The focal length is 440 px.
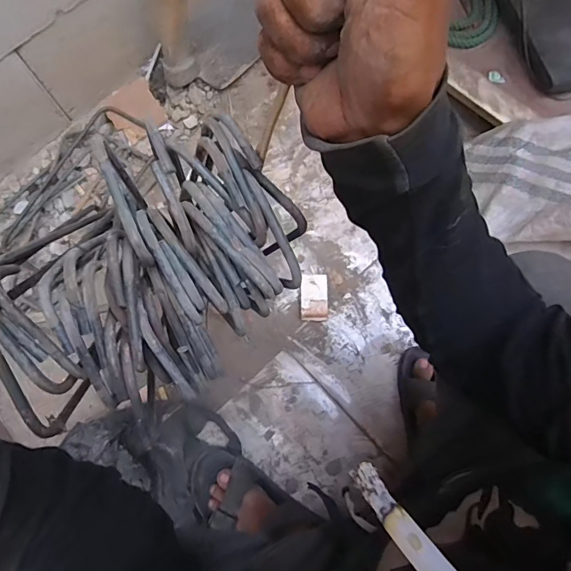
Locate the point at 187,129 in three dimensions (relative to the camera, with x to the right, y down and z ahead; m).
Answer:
(-0.199, -0.313, 0.867)

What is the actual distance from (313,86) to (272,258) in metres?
0.615

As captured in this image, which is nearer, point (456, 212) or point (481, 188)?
point (456, 212)

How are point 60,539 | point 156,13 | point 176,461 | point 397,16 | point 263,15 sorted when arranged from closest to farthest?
1. point 397,16
2. point 263,15
3. point 60,539
4. point 176,461
5. point 156,13

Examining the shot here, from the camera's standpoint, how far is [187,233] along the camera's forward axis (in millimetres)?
298

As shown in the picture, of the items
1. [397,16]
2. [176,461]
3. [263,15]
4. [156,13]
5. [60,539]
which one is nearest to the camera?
[397,16]

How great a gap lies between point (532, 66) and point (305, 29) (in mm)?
763

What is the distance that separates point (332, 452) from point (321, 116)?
63.2 centimetres

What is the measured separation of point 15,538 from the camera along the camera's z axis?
0.206 m

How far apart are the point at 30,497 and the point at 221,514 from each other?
0.523 meters

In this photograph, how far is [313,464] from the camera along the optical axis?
72.7 cm

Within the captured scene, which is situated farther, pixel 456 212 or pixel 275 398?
pixel 275 398

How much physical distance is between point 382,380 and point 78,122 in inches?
30.57

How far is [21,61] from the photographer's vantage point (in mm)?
715

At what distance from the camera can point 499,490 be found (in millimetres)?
303

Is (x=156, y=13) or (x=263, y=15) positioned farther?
(x=156, y=13)

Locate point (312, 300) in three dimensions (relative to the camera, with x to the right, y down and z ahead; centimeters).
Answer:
(4.7, 2.6, 77.6)

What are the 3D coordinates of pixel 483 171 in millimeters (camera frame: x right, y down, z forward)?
(340, -197, 762)

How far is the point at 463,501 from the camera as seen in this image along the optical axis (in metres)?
0.331

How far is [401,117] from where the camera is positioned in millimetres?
190

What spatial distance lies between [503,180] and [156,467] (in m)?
0.749

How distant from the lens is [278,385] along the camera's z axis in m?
0.762

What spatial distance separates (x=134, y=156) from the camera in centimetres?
86.0
